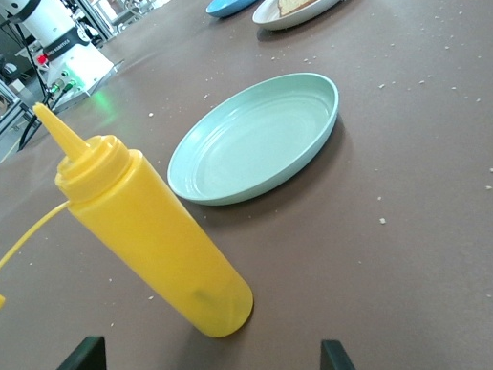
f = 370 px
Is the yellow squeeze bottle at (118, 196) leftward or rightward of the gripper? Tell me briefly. The yellow squeeze bottle lies to the gripper's left.
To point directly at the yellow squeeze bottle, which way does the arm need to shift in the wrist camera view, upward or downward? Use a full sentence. In this camera frame, the fingers aim at the yellow squeeze bottle once they move up.
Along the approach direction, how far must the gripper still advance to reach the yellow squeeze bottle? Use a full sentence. To be level with the yellow squeeze bottle, the gripper must still advance 2.0 centimeters.
